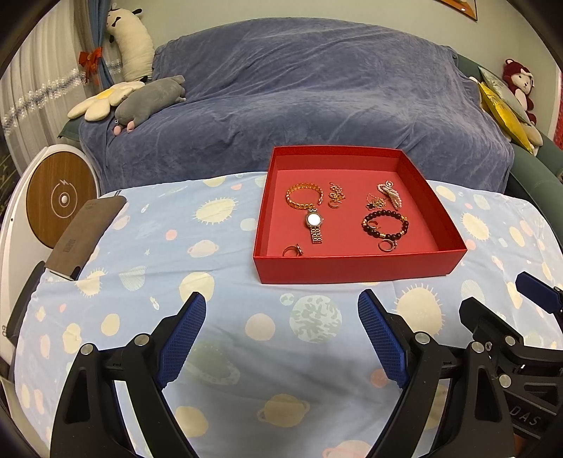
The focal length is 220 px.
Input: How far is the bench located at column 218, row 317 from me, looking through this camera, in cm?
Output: 21.0 centimetres, roughly.
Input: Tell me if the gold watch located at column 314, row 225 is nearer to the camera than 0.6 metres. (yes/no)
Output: yes
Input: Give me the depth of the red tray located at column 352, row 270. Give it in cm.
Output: Roughly 20.8 centimetres from the viewpoint.
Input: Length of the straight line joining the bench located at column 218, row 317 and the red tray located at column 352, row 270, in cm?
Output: Looks like 14.5 centimetres.
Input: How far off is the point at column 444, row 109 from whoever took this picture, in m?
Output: It's roughly 0.715 metres from the lens.
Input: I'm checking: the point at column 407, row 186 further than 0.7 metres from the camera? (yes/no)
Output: no
